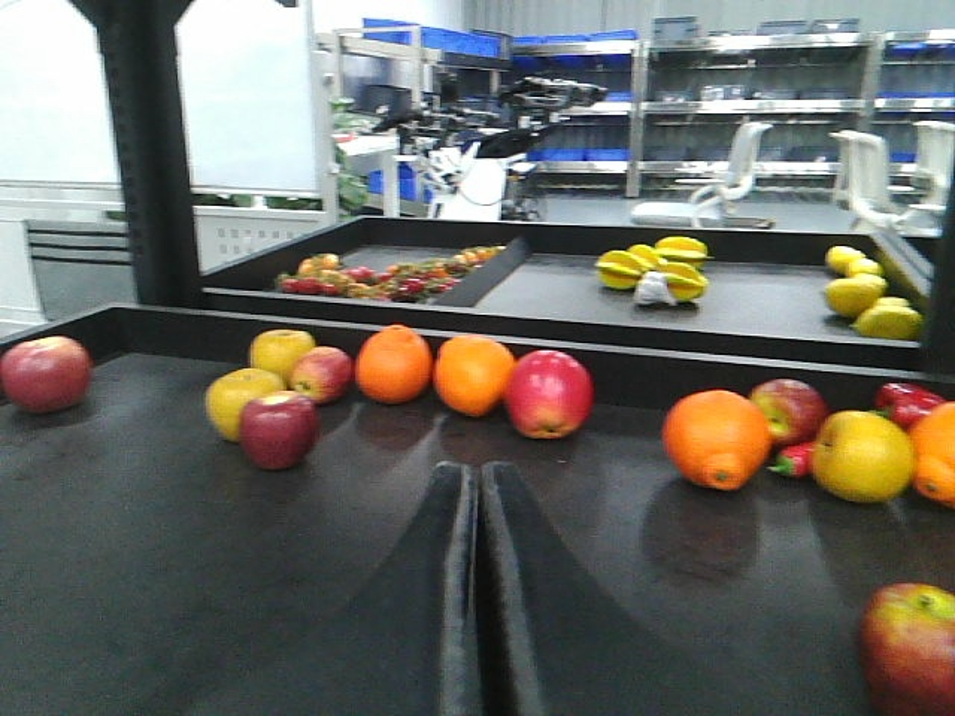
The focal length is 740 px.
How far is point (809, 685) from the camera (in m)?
0.472
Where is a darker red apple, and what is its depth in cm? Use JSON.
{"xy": [45, 372], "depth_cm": 86.3}
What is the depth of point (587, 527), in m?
0.649
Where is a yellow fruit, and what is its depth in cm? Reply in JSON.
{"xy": [863, 455], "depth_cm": 64.9}
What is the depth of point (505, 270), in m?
1.514
